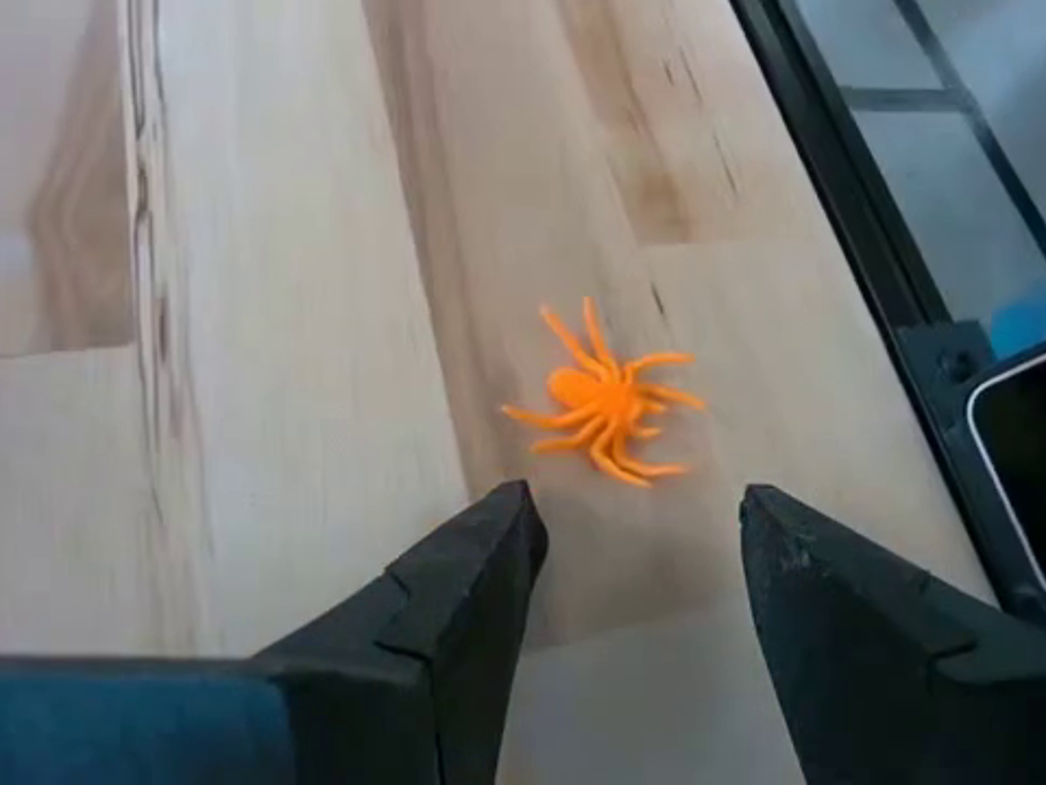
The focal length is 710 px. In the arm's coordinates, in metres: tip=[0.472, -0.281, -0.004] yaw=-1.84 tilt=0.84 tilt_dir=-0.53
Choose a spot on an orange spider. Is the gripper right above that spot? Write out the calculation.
Orange spider: at (606, 404)
Spot straight below the gripper: (626, 533)
Error right in the image ~ -0.004 m
Error up in the image ~ 0.022 m
Image right, in the arm's axes = (cos(yaw), sin(yaw)) = (cos(-1.84), sin(-1.84)) = (-0.266, -0.964)
Image up, in the arm's axes = (-sin(yaw), cos(yaw)) = (0.964, -0.266)
Move = error right * image right + error up * image up = -0.004 * (-0.266, -0.964) + 0.022 * (0.964, -0.266) = (0.022, -0.002) m
Target = tip + move = (0.472, -0.281) + (0.022, -0.002) = (0.494, -0.283) m
Length of the move = sqrt(0.022**2 + (-0.002)**2) = 0.022 m
Lined up (within 0.02 m)? 0.022 >= 0.02, so no
